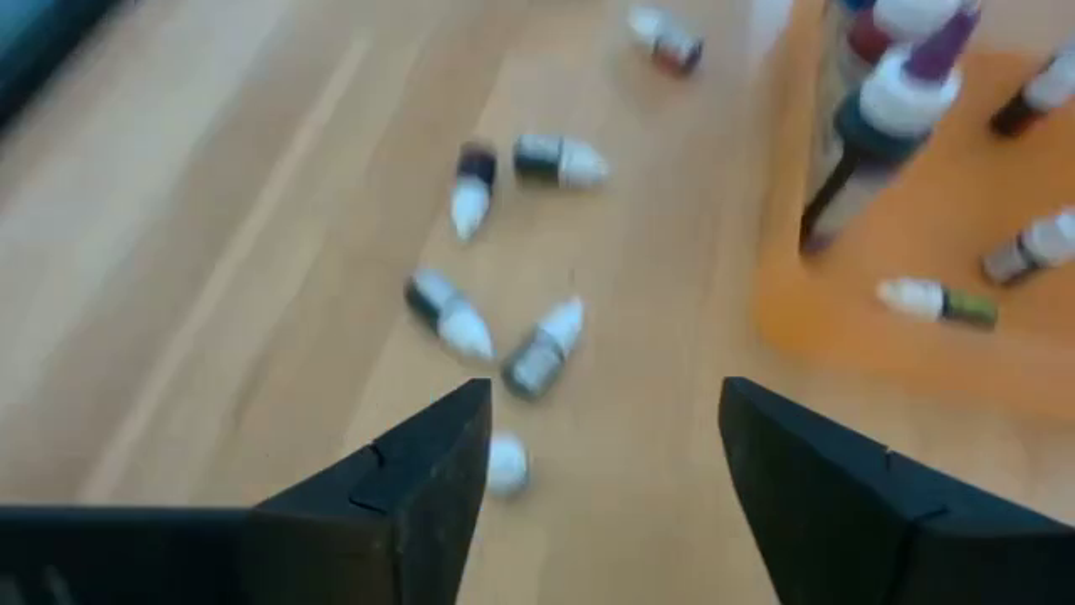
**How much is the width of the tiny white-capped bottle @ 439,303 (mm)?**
19 millimetres or so.

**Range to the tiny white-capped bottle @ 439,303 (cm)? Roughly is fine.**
Roughly 24 centimetres from the viewpoint.

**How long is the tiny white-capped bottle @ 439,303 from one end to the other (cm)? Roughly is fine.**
Roughly 5 centimetres.

